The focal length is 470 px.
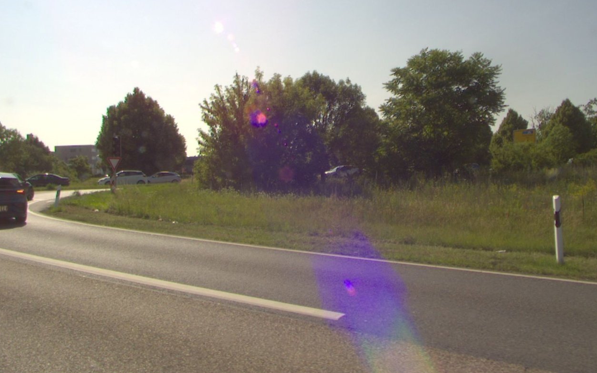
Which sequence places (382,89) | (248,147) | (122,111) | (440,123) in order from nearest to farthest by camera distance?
(248,147) → (440,123) → (382,89) → (122,111)

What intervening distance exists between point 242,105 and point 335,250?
66.3 feet

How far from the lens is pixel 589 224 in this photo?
449 inches

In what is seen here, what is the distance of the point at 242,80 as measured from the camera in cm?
2738

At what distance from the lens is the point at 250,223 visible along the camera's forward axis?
13.5m

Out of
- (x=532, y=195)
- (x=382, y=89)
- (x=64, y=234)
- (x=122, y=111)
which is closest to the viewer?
(x=64, y=234)

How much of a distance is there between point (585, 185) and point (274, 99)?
16.7 metres

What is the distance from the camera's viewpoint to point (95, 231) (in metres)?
12.1

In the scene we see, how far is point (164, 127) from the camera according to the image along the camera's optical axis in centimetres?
5168

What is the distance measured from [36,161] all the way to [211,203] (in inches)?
2601

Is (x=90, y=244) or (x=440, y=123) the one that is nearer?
(x=90, y=244)

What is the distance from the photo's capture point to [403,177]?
32.9 metres

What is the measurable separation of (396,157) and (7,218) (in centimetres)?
2267

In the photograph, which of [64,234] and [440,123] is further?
[440,123]

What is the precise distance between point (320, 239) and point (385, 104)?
2978cm

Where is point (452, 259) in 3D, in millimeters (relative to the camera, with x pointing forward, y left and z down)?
(8379, -2749, 1245)

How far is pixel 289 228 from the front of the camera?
12593mm

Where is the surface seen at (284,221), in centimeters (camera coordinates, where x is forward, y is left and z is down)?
(1330, 40, 95)

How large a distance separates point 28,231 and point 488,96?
2829 cm

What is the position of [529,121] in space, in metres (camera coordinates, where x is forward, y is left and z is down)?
(78.81, -39.02, -10.61)

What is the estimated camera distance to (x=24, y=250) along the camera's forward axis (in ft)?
30.2

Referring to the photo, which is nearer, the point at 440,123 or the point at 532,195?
the point at 532,195

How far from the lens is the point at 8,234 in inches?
451
